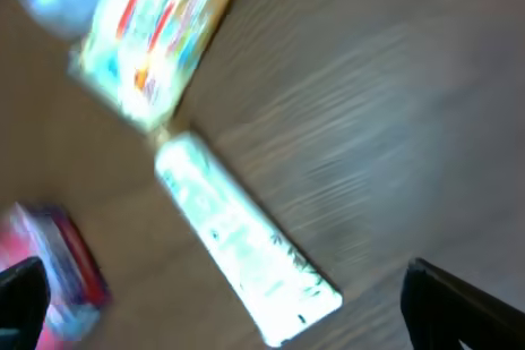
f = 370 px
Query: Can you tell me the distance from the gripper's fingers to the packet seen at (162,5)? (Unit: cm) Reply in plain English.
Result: Straight-line range from the fingertips to the packet seen at (162,5): 32 cm.
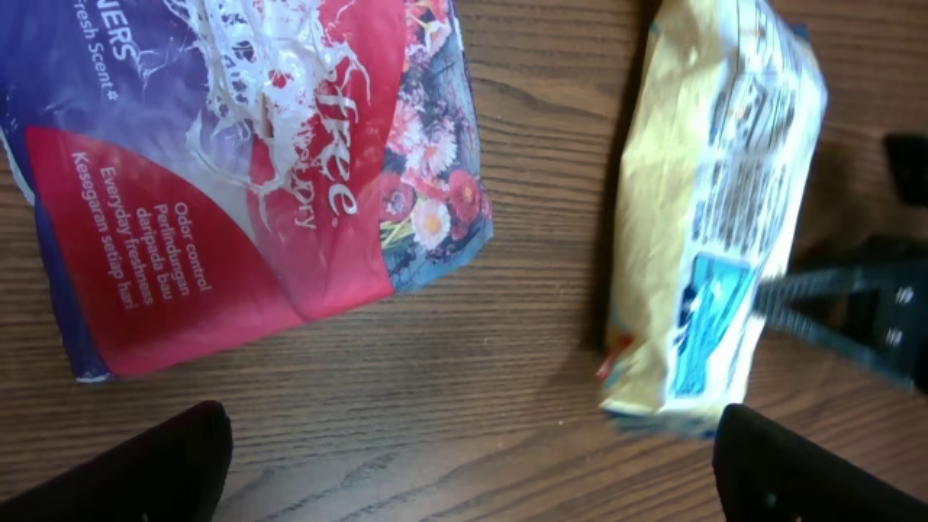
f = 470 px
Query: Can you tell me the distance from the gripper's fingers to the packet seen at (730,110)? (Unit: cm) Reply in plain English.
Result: Straight-line range from the fingertips to the packet seen at (730,110): 19 cm.
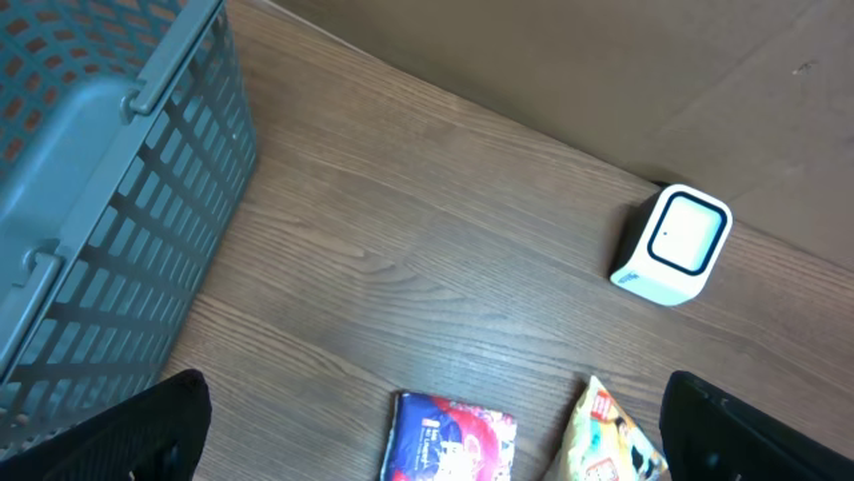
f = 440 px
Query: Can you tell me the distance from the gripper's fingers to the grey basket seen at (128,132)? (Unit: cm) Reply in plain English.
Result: Straight-line range from the fingertips to the grey basket seen at (128,132): 26 cm.
